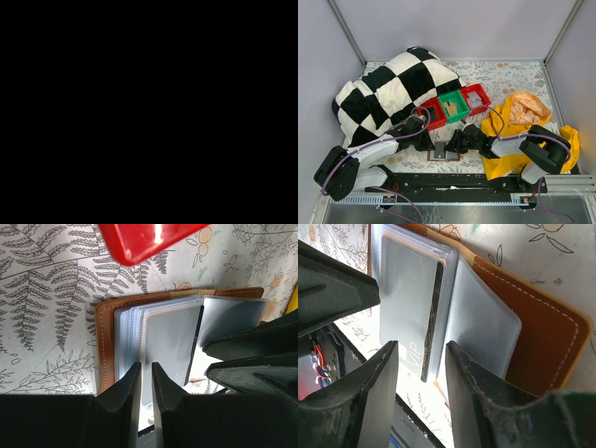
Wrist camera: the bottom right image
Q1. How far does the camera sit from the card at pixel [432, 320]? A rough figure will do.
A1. The distance from the camera to the card at pixel [432, 320] is 16 centimeters.

